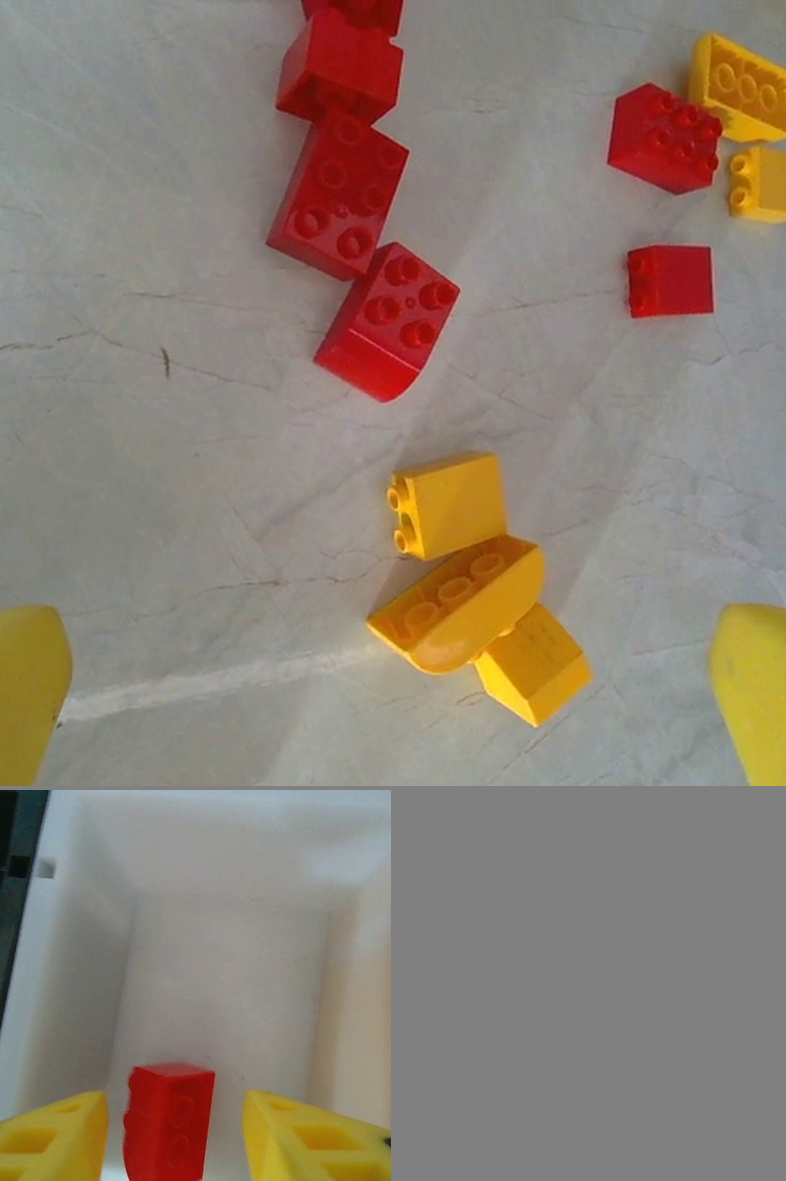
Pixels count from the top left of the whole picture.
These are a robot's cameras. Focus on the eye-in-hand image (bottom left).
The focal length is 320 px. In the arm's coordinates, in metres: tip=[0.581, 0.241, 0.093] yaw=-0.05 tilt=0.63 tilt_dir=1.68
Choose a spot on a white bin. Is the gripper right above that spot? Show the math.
White bin: at (238, 953)
Where the gripper would land: (176, 1102)
Offset right in the image ≈ 0.026 m
Offset up in the image ≈ 0.061 m
Image right, in the arm's axes = (cos(yaw), sin(yaw)) = (cos(-0.05), sin(-0.05)) = (0.999, -0.050)
Image up, in the arm's axes = (-sin(yaw), cos(yaw)) = (0.050, 0.999)
Move = offset right × image right + offset up × image up = 0.026 × (0.999, -0.050) + 0.061 × (0.050, 0.999) = (0.029, 0.060) m
New position = tip + move = (0.581, 0.241) + (0.029, 0.060) = (0.610, 0.301) m
Distance to move = √(0.029² + 0.060²) = 0.067 m
Lined up (within 0.02 m)? 0.067 ≥ 0.02, so no
